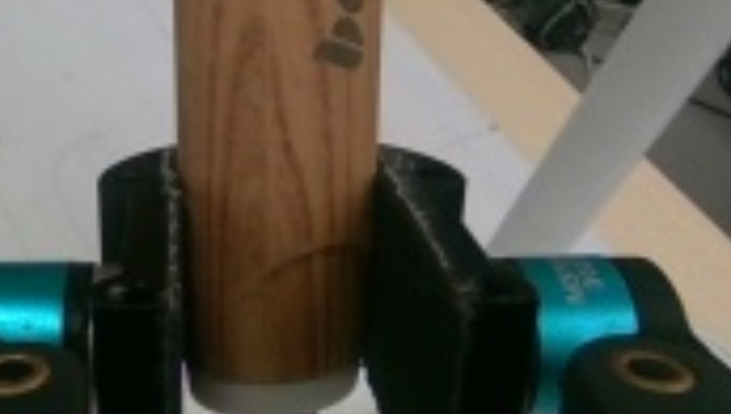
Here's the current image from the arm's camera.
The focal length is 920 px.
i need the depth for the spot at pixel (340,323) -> 0.101 meters
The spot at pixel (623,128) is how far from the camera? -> 0.219 meters
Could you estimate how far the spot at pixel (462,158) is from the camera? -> 0.490 meters
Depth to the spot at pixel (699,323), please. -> 0.464 meters
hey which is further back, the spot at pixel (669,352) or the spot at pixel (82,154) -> the spot at pixel (82,154)
